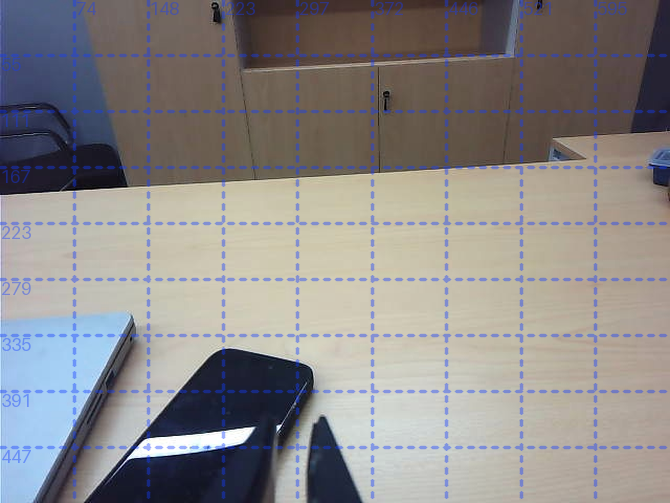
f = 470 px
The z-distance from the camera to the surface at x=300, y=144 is 189 cm.
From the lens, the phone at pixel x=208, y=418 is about 29 cm away.
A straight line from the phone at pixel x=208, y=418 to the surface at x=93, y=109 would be 235 cm long.
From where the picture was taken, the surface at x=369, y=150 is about 191 cm away.
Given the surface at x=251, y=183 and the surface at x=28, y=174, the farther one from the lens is the surface at x=28, y=174.
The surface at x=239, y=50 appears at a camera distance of 173 cm.
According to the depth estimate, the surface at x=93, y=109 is 224 cm from the camera.
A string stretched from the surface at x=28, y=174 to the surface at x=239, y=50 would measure 99 cm.
